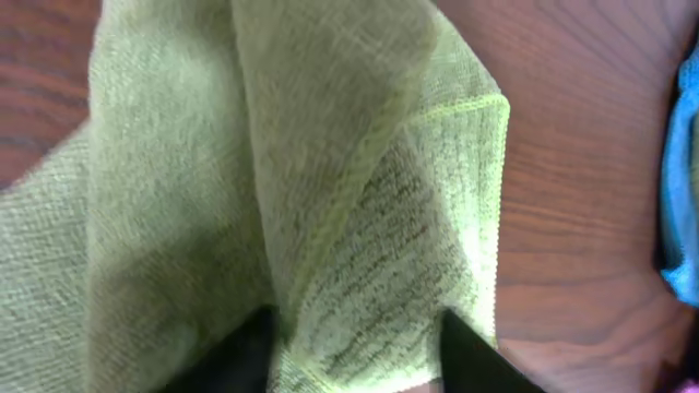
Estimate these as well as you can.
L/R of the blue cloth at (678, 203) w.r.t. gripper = Right
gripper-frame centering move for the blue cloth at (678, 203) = Right by 24.2 cm and down by 4.6 cm
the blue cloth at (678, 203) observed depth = 25.9 cm
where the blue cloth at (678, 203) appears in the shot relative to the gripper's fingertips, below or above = Above
